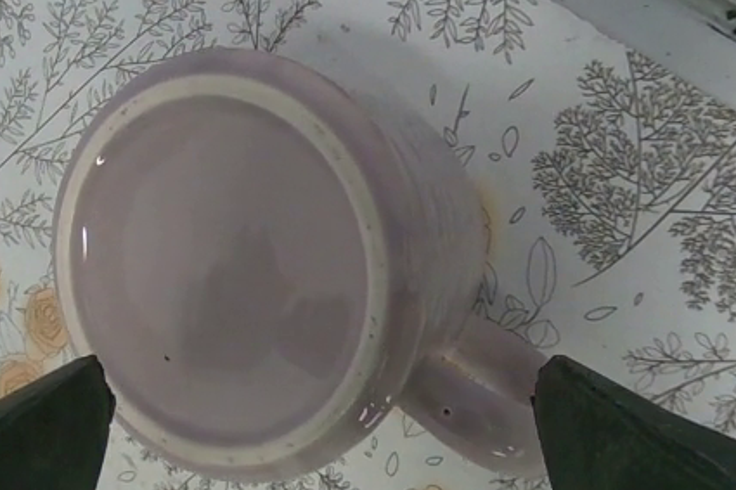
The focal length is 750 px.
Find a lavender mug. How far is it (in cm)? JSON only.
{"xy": [269, 238], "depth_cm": 16.7}
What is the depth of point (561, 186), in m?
0.218
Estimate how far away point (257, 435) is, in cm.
17.3
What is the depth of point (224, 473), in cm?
17.9
